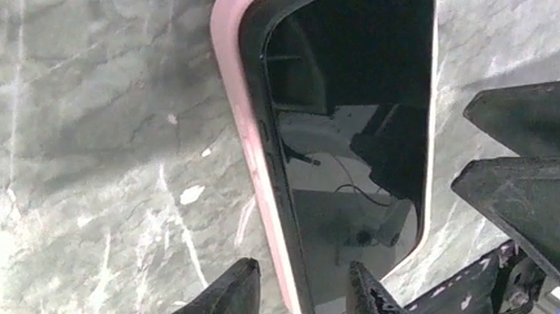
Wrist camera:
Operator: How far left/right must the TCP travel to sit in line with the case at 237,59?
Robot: Looks like 1.7 centimeters to the left.
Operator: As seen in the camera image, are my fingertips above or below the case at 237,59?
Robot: The fingertips appear below the case at 237,59 in the camera image.
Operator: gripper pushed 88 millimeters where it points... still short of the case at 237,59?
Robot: No.
